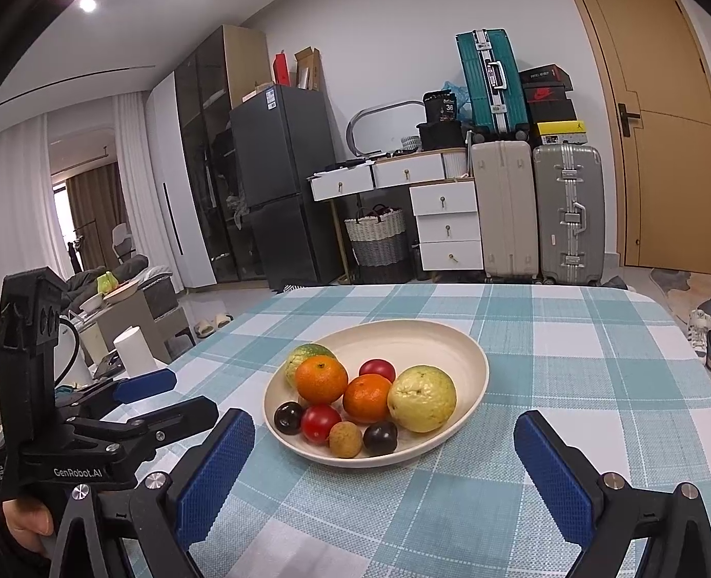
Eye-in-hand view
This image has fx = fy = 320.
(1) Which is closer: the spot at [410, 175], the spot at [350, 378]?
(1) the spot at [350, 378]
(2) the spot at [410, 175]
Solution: 1
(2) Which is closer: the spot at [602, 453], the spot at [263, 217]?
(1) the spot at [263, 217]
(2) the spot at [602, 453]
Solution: 2
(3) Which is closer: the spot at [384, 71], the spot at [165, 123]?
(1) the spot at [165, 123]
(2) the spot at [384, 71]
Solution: 2
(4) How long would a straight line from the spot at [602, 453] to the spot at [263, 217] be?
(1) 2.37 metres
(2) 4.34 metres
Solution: 1
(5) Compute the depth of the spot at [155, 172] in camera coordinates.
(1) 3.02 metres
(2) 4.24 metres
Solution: 1
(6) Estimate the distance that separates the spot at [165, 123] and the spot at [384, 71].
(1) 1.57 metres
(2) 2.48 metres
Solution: 2
